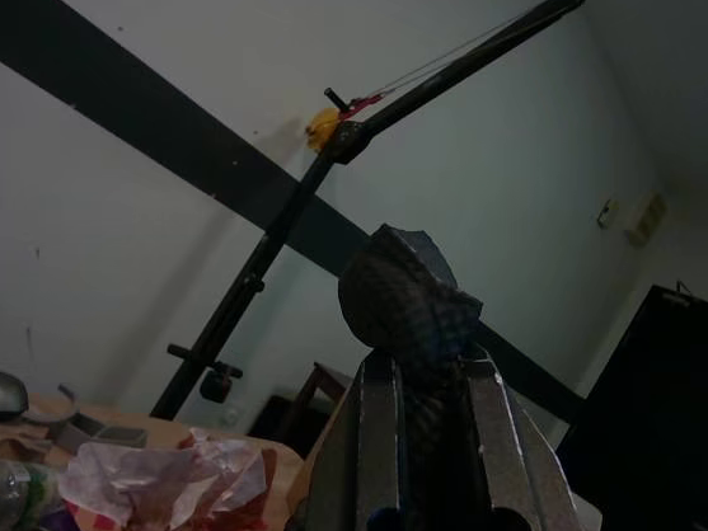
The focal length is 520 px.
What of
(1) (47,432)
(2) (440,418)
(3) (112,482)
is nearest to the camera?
(2) (440,418)

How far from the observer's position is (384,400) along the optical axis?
83 mm

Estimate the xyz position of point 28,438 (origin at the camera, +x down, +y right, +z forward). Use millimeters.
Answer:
(172, -323, 509)

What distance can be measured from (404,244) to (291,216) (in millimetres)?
1196

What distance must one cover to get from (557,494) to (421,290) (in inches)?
1.58

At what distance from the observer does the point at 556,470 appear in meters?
0.069

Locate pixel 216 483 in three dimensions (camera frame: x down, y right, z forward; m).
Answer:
(0.154, -0.097, 0.360)

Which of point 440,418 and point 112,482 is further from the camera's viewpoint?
point 112,482

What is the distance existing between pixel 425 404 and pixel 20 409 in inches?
23.52

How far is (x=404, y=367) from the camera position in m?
0.092

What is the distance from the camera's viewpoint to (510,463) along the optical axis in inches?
2.74

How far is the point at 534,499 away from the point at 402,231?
0.054 metres

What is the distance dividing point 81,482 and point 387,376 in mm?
307

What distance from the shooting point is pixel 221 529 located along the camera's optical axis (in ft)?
1.178

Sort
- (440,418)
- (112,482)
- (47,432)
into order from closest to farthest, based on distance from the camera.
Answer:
(440,418), (112,482), (47,432)

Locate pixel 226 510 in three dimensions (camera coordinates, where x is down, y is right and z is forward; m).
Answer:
(0.174, -0.090, 0.362)

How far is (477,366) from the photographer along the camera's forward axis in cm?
8.7

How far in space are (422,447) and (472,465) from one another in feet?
0.050

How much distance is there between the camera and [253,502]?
374mm

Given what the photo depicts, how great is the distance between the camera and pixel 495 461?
70mm

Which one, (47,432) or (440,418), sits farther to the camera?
(47,432)

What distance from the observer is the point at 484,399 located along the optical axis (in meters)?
0.080
